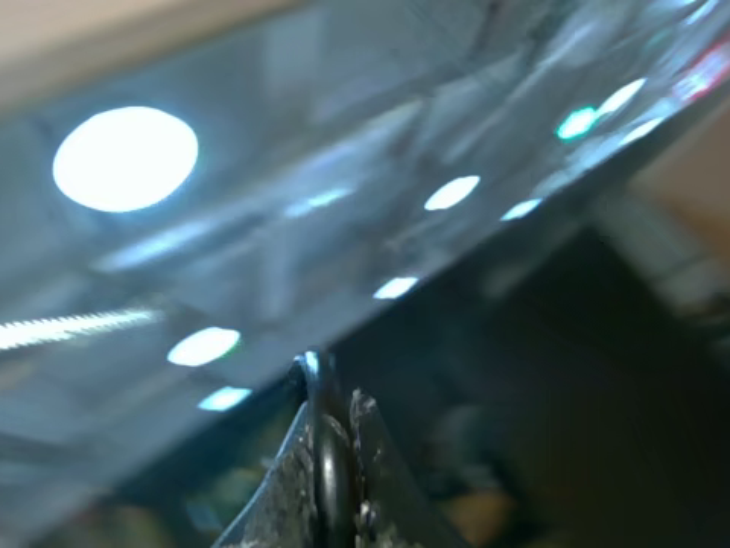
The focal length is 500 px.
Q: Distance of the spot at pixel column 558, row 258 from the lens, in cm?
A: Somewhere near 90.5 centimeters.
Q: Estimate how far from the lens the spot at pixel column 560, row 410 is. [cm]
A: 82.1 centimeters.
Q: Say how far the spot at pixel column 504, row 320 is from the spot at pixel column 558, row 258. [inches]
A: Estimated: 5.8 inches.
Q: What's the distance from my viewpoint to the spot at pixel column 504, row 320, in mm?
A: I'd estimate 904 millimeters.
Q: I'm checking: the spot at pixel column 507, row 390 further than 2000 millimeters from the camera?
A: no
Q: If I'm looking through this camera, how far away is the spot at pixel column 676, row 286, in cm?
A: Approximately 77.7 centimeters.
